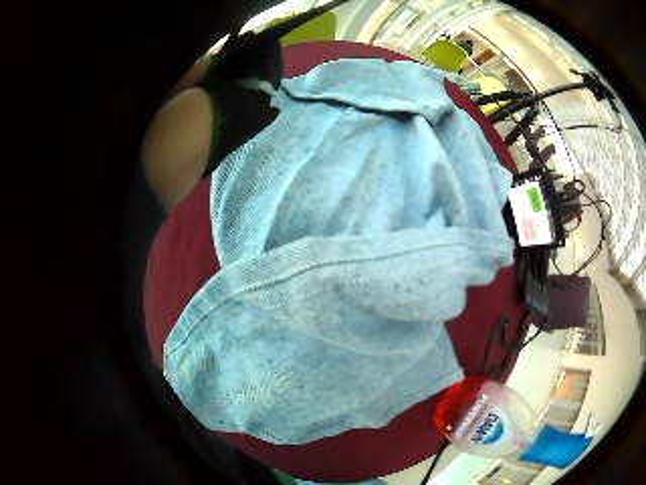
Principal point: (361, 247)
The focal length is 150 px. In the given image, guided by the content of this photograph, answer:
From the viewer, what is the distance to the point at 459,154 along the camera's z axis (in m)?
0.150

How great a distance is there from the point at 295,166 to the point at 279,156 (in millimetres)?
16

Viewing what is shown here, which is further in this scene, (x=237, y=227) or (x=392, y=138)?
(x=392, y=138)

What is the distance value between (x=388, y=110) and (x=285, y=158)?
121mm

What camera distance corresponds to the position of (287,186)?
8.8 centimetres

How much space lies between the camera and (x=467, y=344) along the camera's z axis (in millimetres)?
153

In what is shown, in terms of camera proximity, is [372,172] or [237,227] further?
[372,172]

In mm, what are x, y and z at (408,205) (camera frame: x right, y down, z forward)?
(40, -36, 124)

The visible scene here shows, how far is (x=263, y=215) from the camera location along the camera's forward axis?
0.081 metres

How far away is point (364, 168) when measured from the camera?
0.373ft

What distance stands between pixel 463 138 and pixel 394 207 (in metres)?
0.157

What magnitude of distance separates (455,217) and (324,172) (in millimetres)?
113

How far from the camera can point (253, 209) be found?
8.1 centimetres

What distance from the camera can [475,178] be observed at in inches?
5.66

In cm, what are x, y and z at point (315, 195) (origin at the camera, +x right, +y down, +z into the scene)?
(-3.0, -3.5, 9.5)

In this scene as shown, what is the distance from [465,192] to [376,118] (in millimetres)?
128

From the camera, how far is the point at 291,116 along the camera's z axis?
94mm

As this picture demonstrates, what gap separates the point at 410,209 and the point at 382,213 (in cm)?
2.9

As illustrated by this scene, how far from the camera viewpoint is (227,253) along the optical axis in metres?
0.072

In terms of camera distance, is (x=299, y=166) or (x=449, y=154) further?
(x=449, y=154)

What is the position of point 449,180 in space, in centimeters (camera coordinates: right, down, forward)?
(7.8, -6.0, 11.6)
